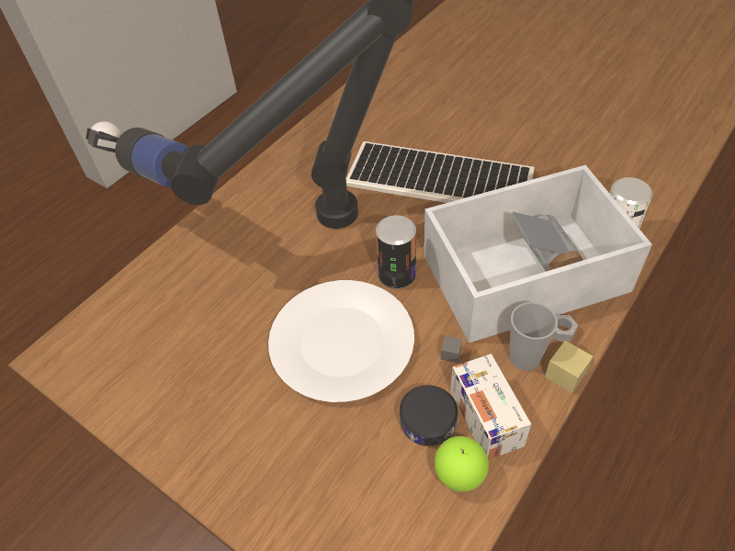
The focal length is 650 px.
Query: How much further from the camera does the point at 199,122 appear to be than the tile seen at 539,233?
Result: The point at 199,122 is 144.3 centimeters farther back.
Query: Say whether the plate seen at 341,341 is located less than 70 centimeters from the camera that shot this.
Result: no
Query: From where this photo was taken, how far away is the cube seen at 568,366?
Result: 96.9 centimeters.
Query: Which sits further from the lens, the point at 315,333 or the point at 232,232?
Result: Farther: the point at 232,232
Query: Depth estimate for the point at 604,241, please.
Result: 113.2 centimeters from the camera.
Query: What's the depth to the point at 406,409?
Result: I'd estimate 95.2 centimeters.
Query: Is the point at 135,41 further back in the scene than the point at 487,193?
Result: yes
